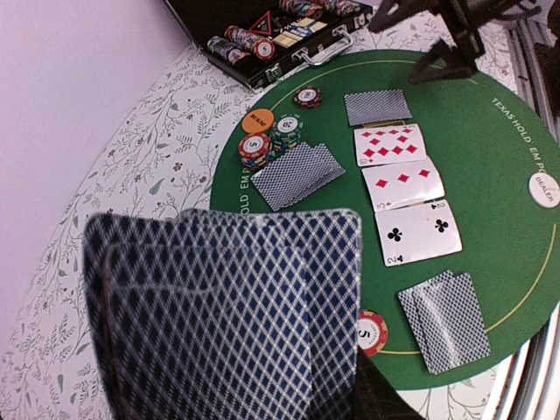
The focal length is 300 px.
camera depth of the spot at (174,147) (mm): 459
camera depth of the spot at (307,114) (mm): 407
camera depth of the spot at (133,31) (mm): 502
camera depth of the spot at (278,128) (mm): 372
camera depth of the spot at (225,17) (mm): 531
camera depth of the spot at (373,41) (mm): 458
